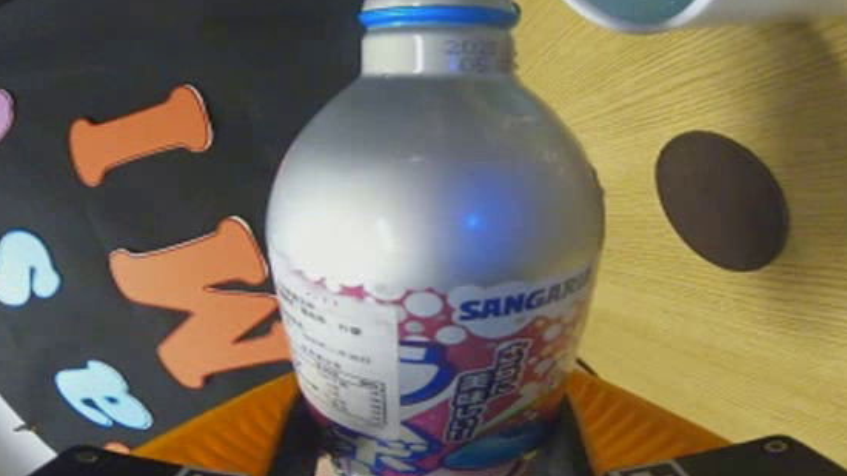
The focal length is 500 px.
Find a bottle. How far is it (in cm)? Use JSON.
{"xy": [438, 201], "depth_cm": 7.4}
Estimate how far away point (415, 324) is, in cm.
7.8
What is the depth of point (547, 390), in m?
0.10
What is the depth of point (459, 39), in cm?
8.2
